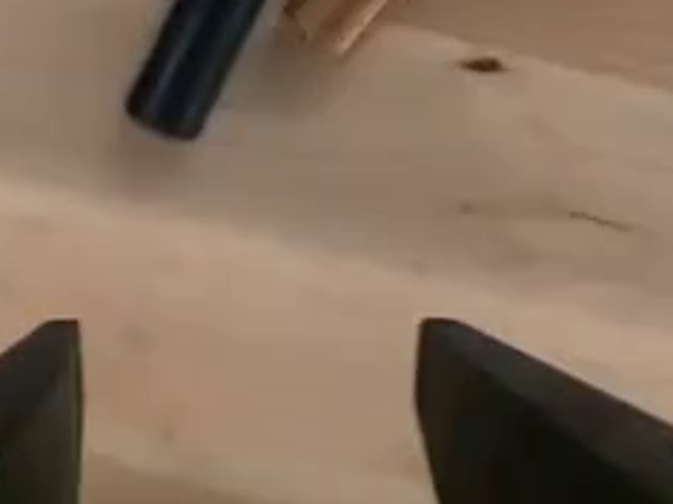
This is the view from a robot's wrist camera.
Judging by eye, the point at (336,293) is 17.6 centimeters from the camera.
From the viewpoint of this photo, the point at (307,7) is 14.2 centimeters away.
Of the point at (24,12) and the point at (597,496), the camera is farther from the point at (24,12).
The point at (73,1) is at a depth of 14.6 centimeters.
The image puts the point at (70,130) at a depth of 15.6 centimeters.
Judging by eye, the point at (313,38) is 14.4 centimeters from the camera.
